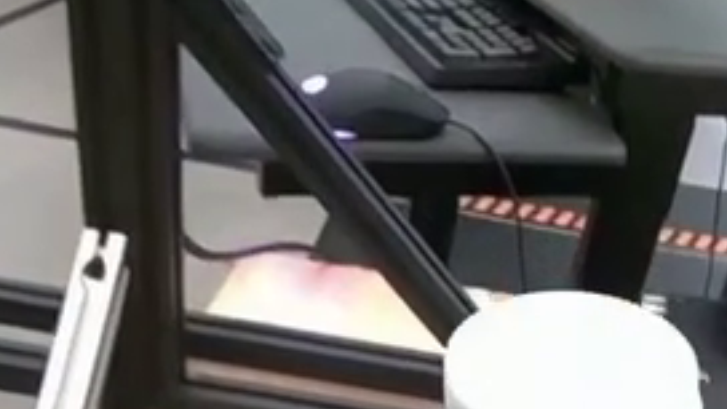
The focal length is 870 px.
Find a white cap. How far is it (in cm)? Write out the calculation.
Position in the image: (573, 370)
Edge pixels: (445, 391), (698, 391)
Size in pixels = 698 − 445 = 253 px
Real size ≈ 2.6 cm
Depth = focal length × real size / size in pixels = 870 × 2.6 / 253 = 8.9 cm
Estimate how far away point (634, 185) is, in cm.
75.6
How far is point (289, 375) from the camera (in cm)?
48.9
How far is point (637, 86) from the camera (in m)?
0.705
